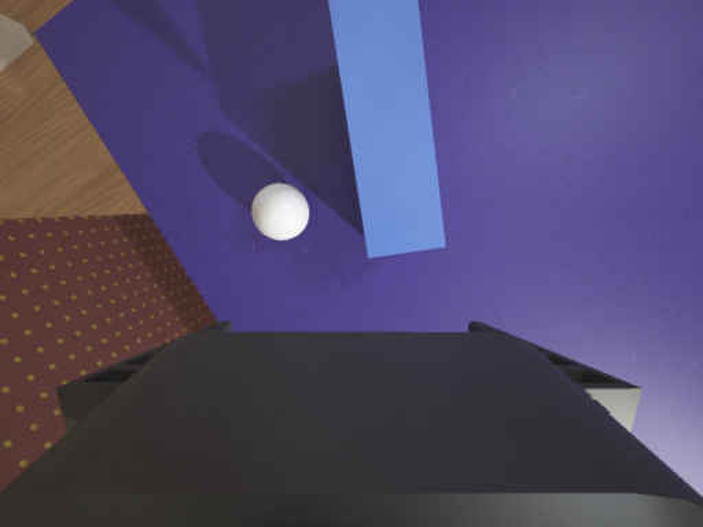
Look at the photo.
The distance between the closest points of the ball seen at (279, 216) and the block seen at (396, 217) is 4.0 centimetres.
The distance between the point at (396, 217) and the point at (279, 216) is 8.1 centimetres.
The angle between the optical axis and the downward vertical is 12 deg.
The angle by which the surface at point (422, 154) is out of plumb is 90 deg.
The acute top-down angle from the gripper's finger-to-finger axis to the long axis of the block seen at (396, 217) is 81 deg.
